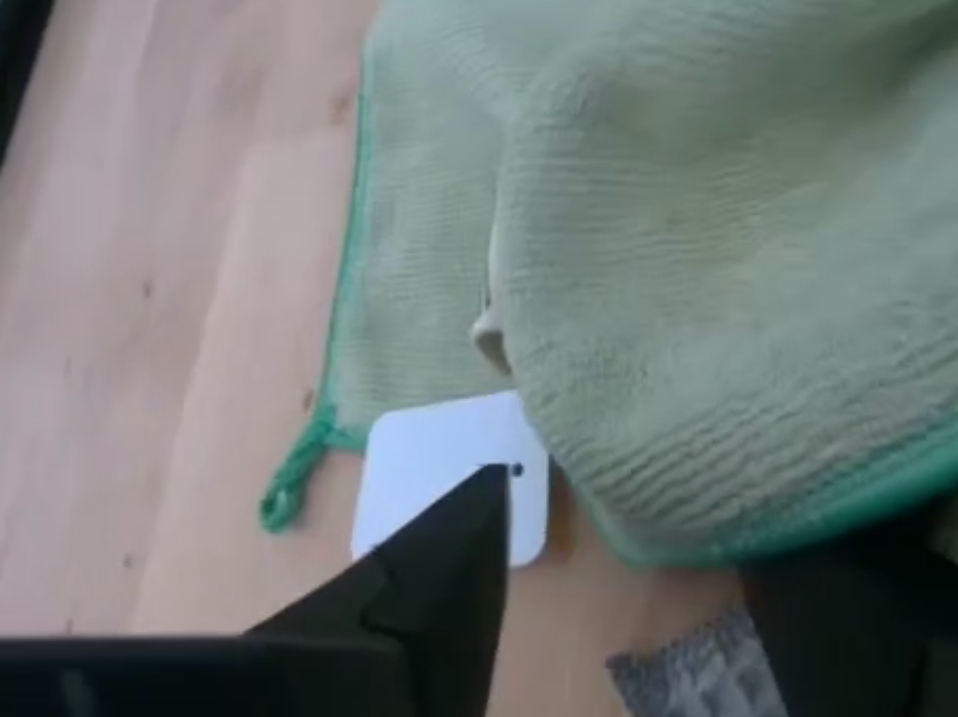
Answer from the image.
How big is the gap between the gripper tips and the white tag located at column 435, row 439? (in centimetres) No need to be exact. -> 5 centimetres away.
